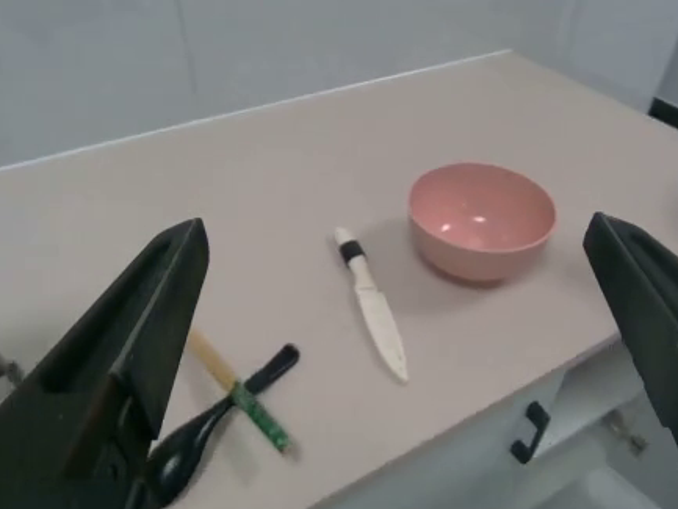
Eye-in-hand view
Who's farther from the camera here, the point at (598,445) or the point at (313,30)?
the point at (598,445)
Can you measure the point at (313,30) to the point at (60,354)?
0.807 m
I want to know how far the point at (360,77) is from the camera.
0.899 m
